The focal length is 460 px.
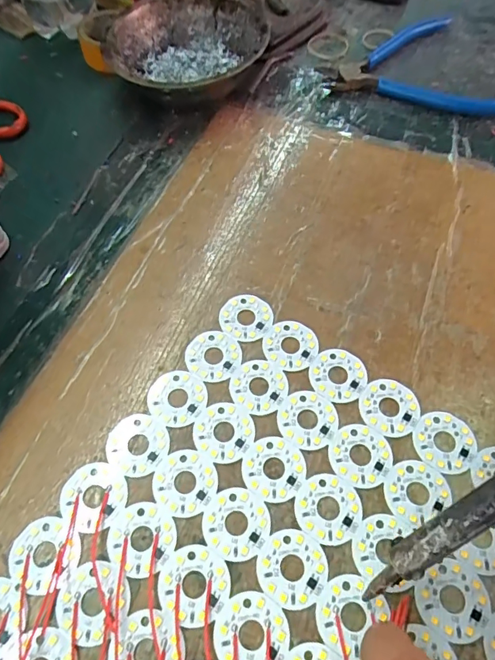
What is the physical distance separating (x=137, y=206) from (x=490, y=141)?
269 mm

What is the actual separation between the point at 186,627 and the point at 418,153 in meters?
0.331

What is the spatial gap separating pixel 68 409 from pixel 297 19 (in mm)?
382

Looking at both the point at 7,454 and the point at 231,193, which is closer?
the point at 7,454

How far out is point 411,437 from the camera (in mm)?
235

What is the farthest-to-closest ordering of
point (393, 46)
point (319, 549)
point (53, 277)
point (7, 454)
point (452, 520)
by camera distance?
1. point (393, 46)
2. point (53, 277)
3. point (7, 454)
4. point (319, 549)
5. point (452, 520)

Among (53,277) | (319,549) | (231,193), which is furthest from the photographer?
(231,193)

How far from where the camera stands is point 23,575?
203mm

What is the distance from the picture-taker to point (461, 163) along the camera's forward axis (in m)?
0.337

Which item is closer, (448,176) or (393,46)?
(448,176)

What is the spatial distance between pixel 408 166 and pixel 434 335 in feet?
0.462

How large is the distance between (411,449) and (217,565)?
10.8 cm

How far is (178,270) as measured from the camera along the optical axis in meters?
0.286

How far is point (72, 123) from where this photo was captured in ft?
1.186

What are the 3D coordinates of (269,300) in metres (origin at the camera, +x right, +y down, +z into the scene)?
(0.013, -0.018, 0.277)

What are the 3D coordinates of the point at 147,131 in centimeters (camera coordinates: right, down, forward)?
(-7.8, -15.5, 35.7)

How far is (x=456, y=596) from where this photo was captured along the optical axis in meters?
0.201

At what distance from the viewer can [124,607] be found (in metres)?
0.197

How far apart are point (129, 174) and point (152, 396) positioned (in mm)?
178

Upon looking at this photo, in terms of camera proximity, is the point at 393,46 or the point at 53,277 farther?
the point at 393,46

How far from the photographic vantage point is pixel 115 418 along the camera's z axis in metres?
0.240

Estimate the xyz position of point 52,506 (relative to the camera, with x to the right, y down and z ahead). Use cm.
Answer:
(-9.2, 8.3, 21.8)

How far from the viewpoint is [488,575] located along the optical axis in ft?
0.672
